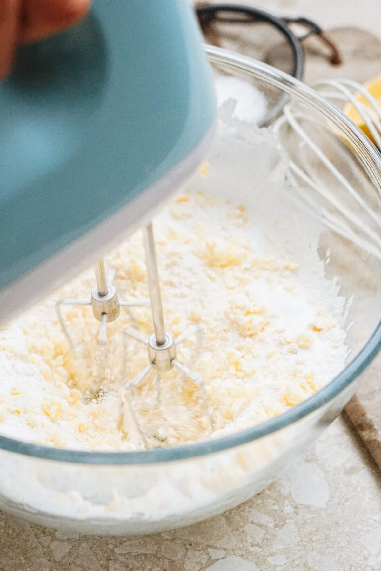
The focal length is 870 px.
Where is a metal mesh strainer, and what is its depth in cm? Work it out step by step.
Location: (253, 35)
Endpoints: (196, 8), (303, 59)
Size in the image = √((303 - 196)² + (59 - 8)²) = 119 px
Real size ≈ 10.9 cm
Depth = focal length · real size / size in the image = 870 · 10.9 / 119 = 79.7 cm
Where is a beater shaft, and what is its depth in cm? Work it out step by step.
Location: (154, 285)
Endpoints: (147, 224), (161, 344)
Size in the image = √((161 - 147)² + (344 - 224)²) = 121 px
Real size ≈ 6.5 cm
Depth = focal length · real size / size in the image = 870 · 6.5 / 121 = 46.7 cm
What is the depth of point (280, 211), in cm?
57.7
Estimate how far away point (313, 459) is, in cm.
51.1
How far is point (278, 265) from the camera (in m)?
0.558
